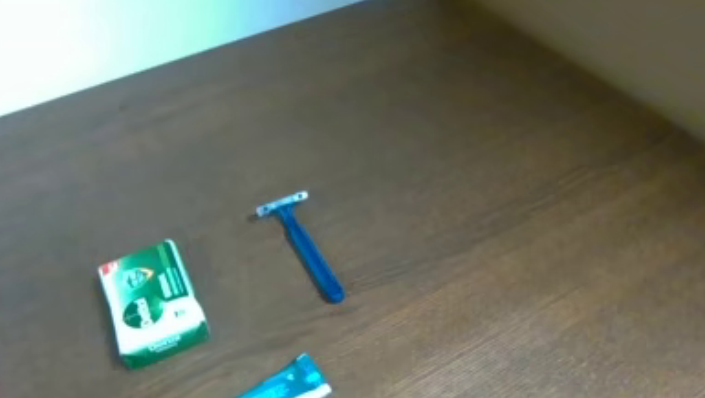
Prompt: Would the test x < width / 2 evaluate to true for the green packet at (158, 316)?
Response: yes

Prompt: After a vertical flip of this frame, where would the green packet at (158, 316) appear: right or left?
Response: left

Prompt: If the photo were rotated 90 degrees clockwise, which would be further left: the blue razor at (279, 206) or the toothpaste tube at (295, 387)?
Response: the toothpaste tube

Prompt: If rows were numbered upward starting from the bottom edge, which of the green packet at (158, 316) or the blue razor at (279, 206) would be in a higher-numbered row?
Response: the blue razor

